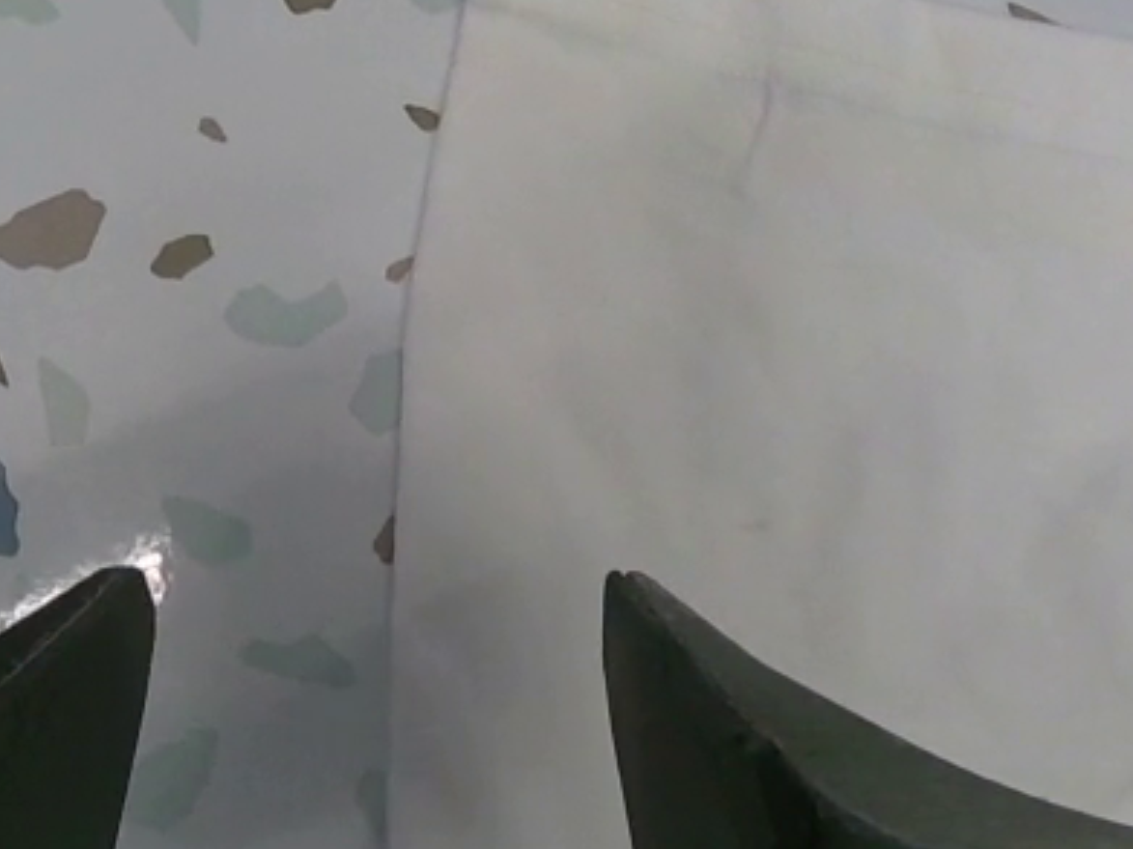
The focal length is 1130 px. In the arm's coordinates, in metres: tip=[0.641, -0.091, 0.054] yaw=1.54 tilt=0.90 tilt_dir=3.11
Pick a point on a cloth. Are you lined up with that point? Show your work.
Cloth: at (876, 317)
Where the gripper would land if lowered vertically: (381, 568)
Offset right in the picture: about 0.083 m
Offset up in the picture: about 0.042 m
Picture right, in the arm's axes = (cos(yaw), sin(yaw)) = (cos(1.54), sin(1.54)) = (0.031, 1.000)
Picture up, in the arm's axes = (-sin(yaw), cos(yaw)) = (-1.000, 0.031)
Move = offset right * picture right + offset up * picture up = 0.083 * (0.031, 1.000) + 0.042 * (-1.000, 0.031) = (-0.039, 0.084) m
Goal = tip + move = (0.641, -0.091) + (-0.039, 0.084) = (0.602, -0.007) m
Length of the move = sqrt((-0.039)^2 + 0.084^2) = 0.093 m
Lined up (within 0.02 m)? 0.093 >= 0.02, so no
